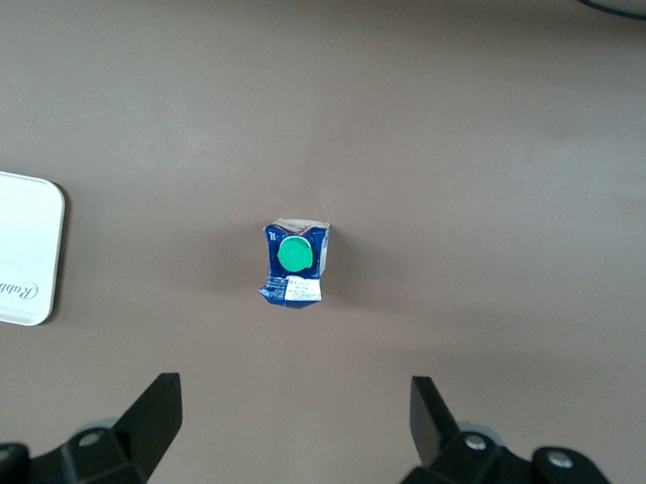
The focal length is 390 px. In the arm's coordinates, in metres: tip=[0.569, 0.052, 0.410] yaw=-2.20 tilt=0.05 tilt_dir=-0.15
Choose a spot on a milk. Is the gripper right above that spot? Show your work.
Milk: at (295, 264)
Spot straight below the gripper: (317, 289)
Gap right in the picture ~ -0.021 m
Gap up in the picture ~ 0.024 m
Picture right, in the arm's axes = (cos(yaw), sin(yaw)) = (cos(-2.20), sin(-2.20)) = (-0.589, -0.808)
Picture up, in the arm's axes = (-sin(yaw), cos(yaw)) = (0.808, -0.589)
Move = gap right * picture right + gap up * picture up = -0.021 * (-0.589, -0.808) + 0.024 * (0.808, -0.589) = (0.032, 0.003) m
Goal = tip + move = (0.569, 0.052) + (0.032, 0.003) = (0.601, 0.055) m
Distance to move = sqrt(0.032**2 + 0.003**2) = 0.032 m
Lined up (within 0.02 m)? 0.032 >= 0.02, so no
